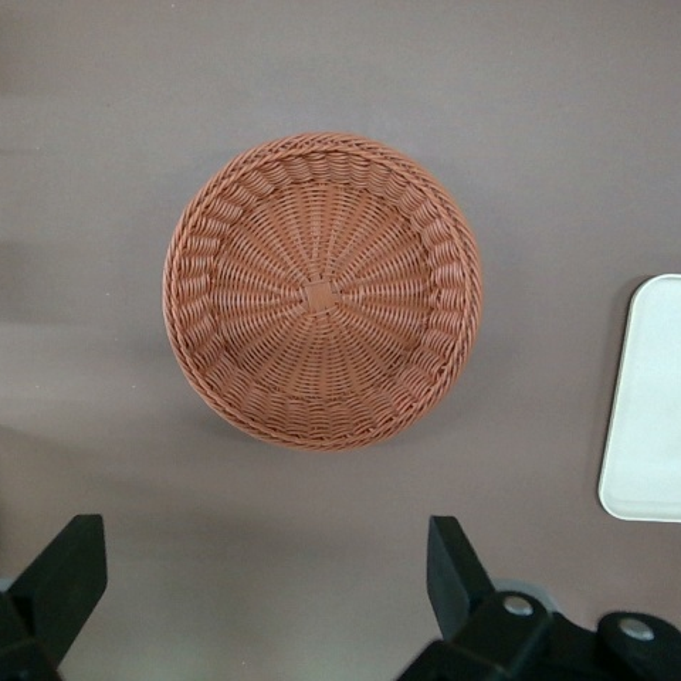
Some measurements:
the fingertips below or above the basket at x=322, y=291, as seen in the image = below
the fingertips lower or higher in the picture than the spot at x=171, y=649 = higher
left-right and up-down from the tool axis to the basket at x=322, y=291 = right: 2.5 cm, then up: 4.3 cm
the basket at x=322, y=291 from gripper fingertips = 39.9 cm
